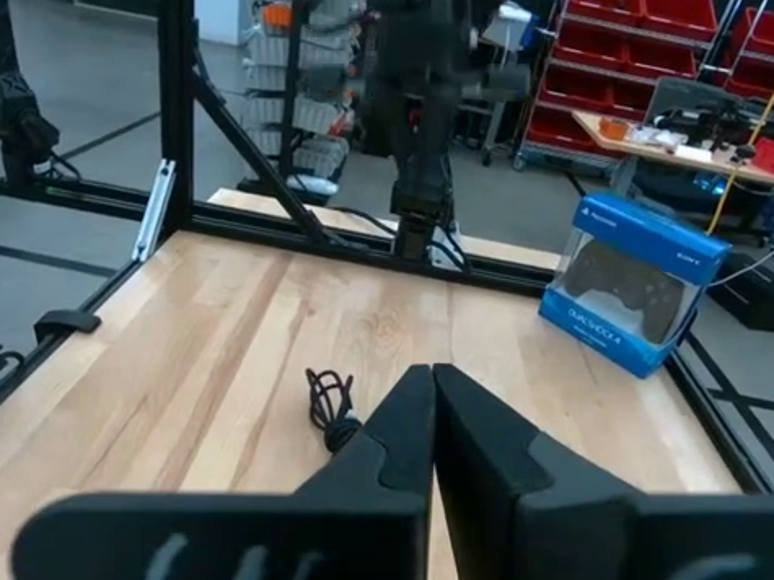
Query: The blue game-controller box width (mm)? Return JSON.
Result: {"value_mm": 173}
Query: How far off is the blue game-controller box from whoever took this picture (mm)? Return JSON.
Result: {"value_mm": 641}
